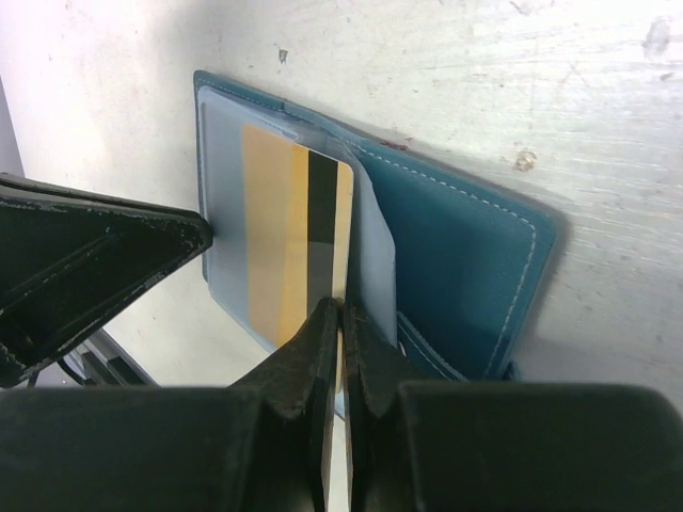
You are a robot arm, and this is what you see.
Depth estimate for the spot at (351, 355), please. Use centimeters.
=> 10 centimeters
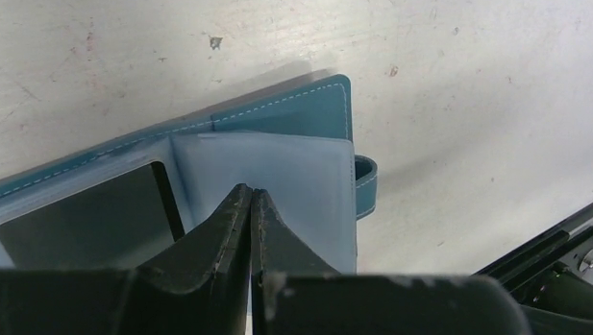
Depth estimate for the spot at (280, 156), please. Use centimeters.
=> 15 centimeters
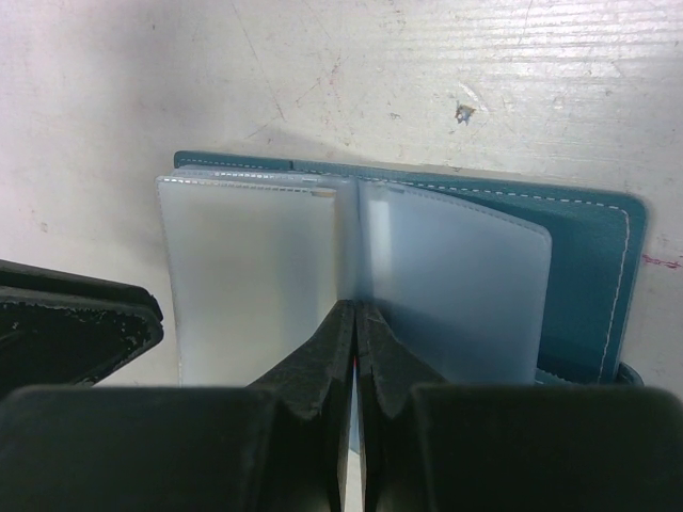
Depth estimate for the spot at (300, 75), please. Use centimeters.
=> 14 centimeters
